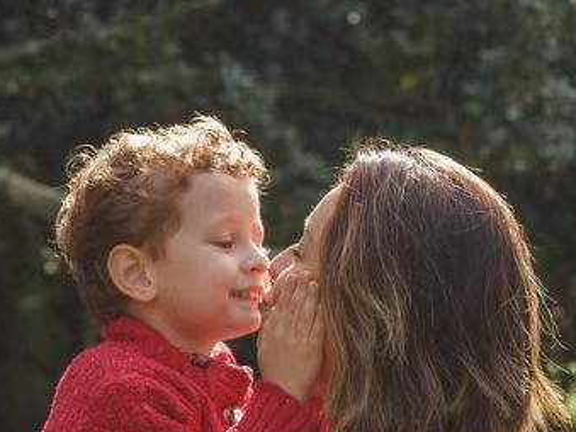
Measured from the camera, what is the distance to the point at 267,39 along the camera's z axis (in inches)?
441

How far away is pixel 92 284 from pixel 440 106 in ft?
24.0

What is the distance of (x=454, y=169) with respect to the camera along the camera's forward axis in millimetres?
3149

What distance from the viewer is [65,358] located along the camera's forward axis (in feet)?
70.1

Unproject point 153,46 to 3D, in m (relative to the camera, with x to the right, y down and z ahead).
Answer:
(-0.67, -0.85, 10.19)

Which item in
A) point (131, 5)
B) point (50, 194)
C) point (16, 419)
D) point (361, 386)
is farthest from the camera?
point (16, 419)

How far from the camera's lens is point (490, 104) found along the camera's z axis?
10.1m

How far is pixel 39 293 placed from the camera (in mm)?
21326

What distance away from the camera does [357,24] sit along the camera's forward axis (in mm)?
11088

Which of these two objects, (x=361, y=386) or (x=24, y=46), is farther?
(x=24, y=46)

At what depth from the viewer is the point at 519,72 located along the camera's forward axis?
10.0m

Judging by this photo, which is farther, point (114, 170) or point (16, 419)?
point (16, 419)

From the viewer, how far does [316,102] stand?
438 inches

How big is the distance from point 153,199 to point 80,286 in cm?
24

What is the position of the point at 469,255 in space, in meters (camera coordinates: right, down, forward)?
(0.27, 0.06, 3.06)

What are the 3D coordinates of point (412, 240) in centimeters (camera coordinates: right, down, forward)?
(18, 4, 304)

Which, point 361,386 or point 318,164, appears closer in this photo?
point 361,386

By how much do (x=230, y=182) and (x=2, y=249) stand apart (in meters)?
14.0

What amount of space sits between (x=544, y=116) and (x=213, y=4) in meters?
1.99

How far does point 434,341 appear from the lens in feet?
9.91

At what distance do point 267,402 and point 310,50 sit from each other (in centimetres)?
835

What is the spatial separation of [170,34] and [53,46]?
0.76 metres

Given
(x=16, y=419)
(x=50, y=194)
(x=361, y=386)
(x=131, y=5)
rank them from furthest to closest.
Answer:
(x=16, y=419)
(x=131, y=5)
(x=50, y=194)
(x=361, y=386)
